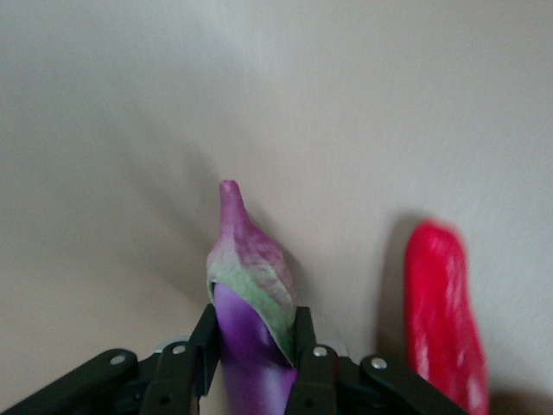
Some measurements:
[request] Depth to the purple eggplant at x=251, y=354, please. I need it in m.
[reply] Roughly 0.123 m.
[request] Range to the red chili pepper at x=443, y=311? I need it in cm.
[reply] Somewhere near 14.9 cm.
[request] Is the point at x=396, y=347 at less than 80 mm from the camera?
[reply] no
